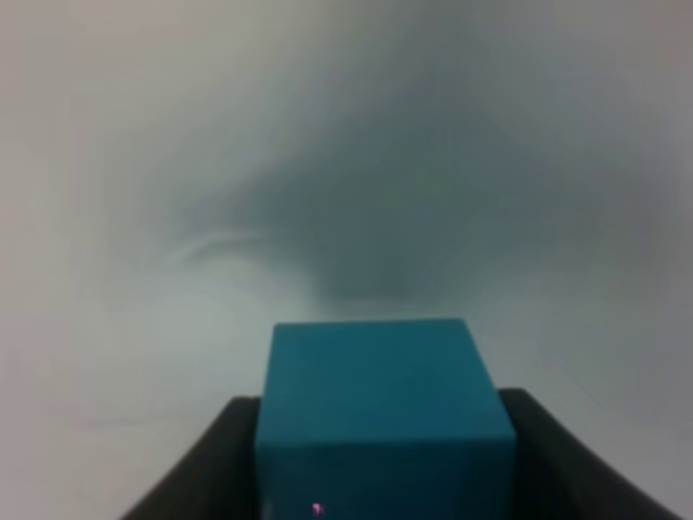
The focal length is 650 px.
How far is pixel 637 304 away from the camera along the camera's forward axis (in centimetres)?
18.8

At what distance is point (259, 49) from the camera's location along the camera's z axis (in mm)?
171

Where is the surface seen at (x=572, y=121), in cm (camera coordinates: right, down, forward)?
(6.1, -3.8, 17.7)

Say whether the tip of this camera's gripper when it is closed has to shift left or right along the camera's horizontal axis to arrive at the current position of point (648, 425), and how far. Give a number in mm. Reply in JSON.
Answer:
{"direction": "right", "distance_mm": 43}

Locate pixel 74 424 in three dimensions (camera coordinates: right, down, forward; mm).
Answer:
(-84, 50, 204)

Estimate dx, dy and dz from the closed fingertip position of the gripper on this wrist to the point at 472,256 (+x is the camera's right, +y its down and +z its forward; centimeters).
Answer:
(3.2, -3.3, 6.6)

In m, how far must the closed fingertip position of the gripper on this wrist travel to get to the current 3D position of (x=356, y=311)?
0.073

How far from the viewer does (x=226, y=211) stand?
185 mm

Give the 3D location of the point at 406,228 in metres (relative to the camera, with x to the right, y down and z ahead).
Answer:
(0.018, -0.010, 0.184)

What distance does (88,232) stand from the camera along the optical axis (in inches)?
7.41

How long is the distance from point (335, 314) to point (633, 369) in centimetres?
8.8

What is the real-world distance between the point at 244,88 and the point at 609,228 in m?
0.107

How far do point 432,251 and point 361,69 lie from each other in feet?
0.176

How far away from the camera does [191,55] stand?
6.85 inches

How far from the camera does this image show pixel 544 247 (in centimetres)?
18.5

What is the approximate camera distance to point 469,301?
0.188 meters

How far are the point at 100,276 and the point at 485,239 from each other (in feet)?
0.367

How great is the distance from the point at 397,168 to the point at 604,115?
0.057m

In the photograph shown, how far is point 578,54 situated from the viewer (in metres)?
0.173

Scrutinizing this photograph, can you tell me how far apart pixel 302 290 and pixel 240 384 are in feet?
0.117

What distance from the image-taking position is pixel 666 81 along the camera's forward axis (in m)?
0.175
